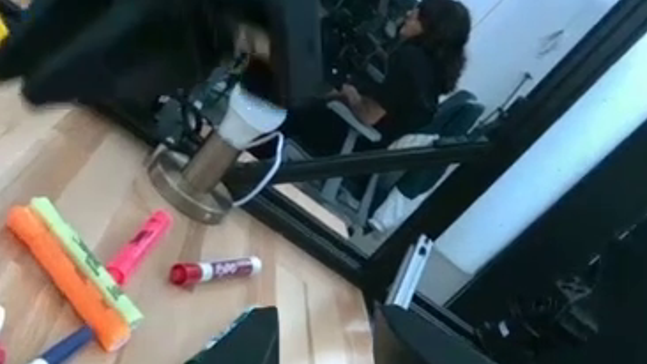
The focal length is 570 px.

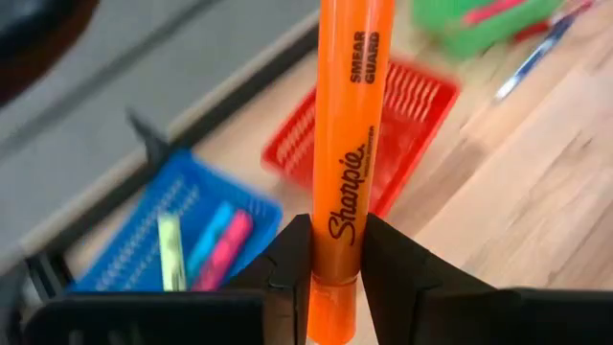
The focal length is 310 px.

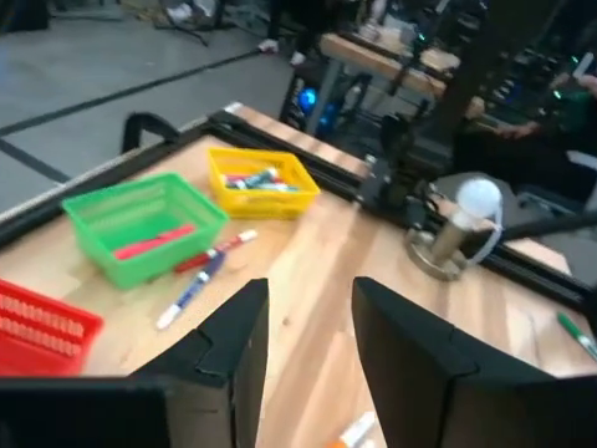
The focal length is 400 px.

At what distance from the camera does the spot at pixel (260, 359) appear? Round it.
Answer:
3 inches.
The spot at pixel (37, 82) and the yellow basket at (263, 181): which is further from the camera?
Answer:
The spot at pixel (37, 82).
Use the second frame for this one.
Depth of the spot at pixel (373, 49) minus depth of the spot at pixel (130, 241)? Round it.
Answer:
-8 inches.
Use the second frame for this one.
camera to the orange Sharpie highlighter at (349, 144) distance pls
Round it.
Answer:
3 inches.
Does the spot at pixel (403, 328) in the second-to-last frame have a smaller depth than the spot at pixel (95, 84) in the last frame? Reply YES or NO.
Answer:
YES.
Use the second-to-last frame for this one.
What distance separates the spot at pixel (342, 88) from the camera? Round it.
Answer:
3 inches.
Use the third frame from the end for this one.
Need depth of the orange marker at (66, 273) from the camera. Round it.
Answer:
14 inches.
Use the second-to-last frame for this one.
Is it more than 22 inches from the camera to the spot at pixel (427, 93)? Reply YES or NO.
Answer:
NO.
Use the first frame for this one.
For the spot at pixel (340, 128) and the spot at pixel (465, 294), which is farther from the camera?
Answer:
The spot at pixel (465, 294).
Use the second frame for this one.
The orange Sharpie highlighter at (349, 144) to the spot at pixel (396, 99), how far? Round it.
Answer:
10 inches.
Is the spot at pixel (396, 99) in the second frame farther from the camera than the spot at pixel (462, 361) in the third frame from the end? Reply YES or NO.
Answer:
YES.
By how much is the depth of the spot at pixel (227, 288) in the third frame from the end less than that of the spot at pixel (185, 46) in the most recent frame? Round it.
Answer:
132 inches.
